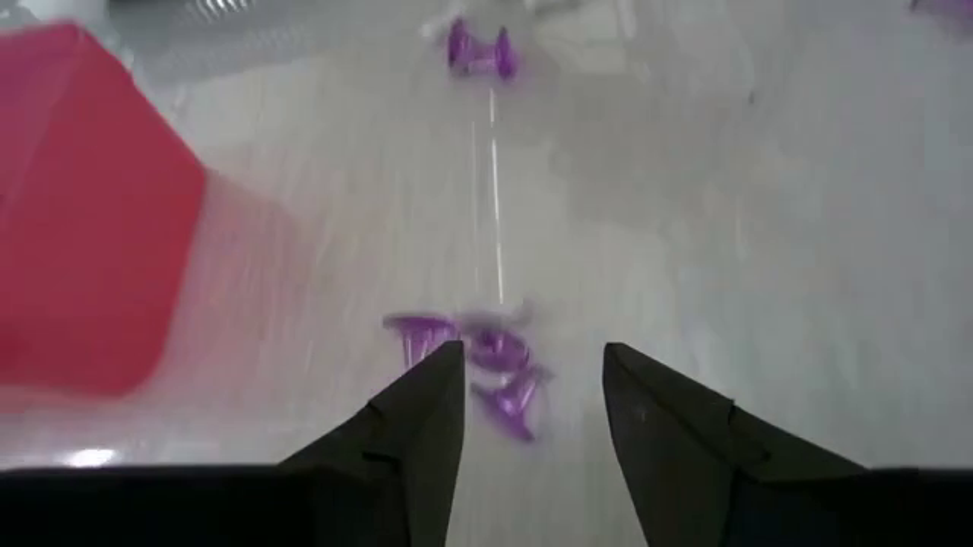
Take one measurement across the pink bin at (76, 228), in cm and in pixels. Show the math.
Actual size ≈ 12.1 cm
Edges: (102, 47), (102, 395)
Size in the image = 395 − 47 = 348 px
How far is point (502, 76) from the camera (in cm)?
20.4
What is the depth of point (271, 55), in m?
0.25
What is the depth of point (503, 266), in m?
0.17
